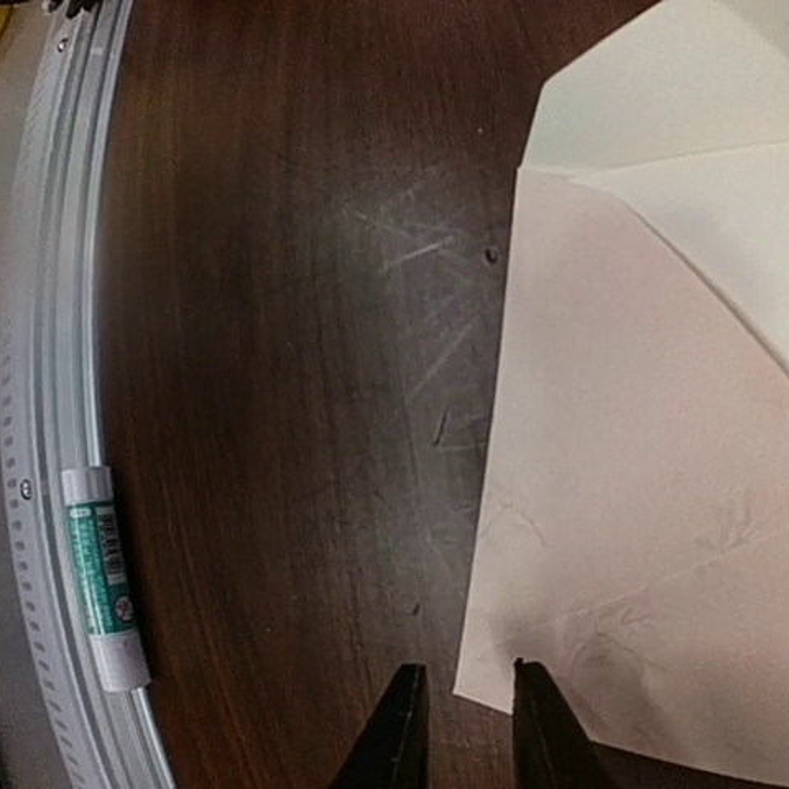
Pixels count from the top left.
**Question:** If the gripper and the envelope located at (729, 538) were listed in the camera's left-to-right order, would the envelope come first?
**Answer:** no

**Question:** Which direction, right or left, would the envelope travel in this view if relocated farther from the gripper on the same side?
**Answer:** right

